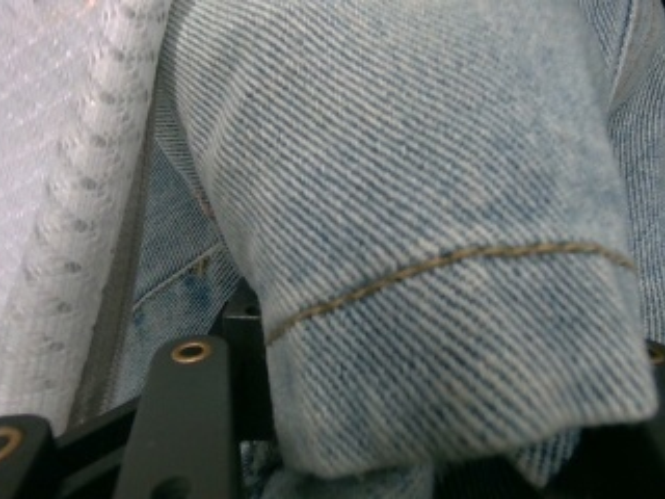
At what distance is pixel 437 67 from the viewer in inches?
2.40

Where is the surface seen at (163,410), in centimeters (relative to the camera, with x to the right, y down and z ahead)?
(-2.5, 2.4, 6.7)

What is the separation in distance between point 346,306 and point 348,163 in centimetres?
1.9

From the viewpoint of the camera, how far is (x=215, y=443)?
61 mm

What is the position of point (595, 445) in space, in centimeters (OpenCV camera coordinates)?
(3.8, 2.8, 6.3)

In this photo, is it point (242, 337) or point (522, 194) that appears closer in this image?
point (522, 194)

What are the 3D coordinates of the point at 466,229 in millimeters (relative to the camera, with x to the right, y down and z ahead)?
(17, -2, 56)

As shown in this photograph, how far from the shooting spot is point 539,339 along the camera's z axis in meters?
0.06

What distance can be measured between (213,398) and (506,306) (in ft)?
0.15

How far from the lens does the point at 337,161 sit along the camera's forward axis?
61 mm

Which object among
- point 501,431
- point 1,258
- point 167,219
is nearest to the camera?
point 501,431

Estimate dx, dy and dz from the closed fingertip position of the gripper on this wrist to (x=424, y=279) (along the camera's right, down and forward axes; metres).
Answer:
(-0.001, -0.004, -0.057)

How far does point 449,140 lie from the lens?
0.06 metres

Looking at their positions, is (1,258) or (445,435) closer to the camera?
(445,435)

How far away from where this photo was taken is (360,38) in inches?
2.47

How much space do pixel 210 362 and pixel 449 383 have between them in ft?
0.14

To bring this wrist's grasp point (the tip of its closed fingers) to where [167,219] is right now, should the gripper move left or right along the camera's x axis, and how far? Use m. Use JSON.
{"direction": "left", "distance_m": 0.055}

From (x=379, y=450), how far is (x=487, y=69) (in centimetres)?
5.4

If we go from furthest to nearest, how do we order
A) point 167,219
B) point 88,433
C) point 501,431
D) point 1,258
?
point 1,258 > point 167,219 > point 88,433 > point 501,431

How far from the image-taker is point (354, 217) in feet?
0.20

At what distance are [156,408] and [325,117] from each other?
1.94 inches

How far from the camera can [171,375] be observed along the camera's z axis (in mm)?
76

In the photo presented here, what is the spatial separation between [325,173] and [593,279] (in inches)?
1.48

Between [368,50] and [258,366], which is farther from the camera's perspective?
[258,366]

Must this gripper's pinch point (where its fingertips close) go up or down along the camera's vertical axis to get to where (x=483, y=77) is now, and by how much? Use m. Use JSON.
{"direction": "up", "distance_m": 0.031}

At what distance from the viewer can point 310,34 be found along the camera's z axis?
64 mm

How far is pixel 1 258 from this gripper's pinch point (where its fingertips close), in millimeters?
206
